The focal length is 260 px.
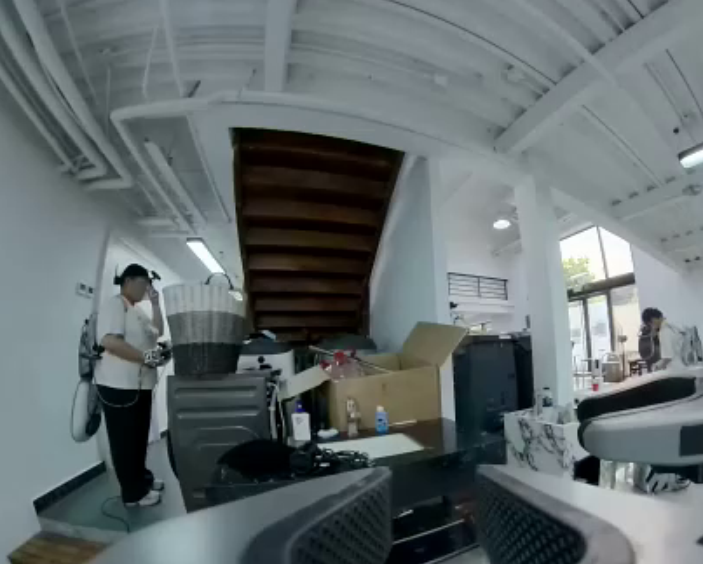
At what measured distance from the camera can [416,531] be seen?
82.9 cm

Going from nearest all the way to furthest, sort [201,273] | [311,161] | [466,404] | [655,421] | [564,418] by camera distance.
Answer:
[655,421] → [564,418] → [466,404] → [311,161] → [201,273]

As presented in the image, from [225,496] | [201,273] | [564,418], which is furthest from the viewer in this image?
[201,273]

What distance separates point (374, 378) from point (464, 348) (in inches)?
30.62

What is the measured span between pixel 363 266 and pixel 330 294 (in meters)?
0.487

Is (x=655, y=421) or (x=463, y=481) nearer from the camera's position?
(x=655, y=421)

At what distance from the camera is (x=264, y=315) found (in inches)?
120.99

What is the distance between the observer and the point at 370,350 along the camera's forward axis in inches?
86.89

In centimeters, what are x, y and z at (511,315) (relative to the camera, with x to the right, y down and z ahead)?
(287.6, 51.8, 415.9)

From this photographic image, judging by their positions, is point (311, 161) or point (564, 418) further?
point (311, 161)

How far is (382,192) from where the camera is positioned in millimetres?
2291

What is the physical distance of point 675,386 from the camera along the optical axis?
3.29 inches

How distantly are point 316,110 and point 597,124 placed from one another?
6.618 feet

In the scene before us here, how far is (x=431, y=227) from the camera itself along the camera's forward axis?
1.755 metres

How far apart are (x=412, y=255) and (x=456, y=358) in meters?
0.849

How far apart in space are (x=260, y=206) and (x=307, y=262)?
683mm

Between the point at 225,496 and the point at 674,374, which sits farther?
the point at 225,496

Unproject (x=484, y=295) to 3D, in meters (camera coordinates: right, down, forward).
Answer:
(2.267, 0.179, 4.188)

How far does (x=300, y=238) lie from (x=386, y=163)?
38.92 inches

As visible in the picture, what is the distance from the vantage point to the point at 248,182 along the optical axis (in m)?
2.107

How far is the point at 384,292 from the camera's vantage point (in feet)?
8.483

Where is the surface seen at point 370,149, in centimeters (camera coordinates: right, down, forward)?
(11.1, -105.3, 208.7)

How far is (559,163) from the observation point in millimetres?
1934
